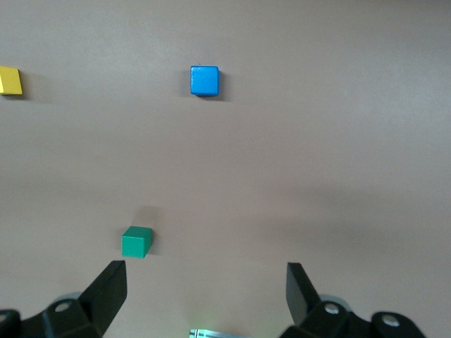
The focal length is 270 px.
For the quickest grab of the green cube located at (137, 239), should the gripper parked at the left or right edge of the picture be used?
left
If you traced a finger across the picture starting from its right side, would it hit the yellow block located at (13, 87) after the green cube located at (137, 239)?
yes
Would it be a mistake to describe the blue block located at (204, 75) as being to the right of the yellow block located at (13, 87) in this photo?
no
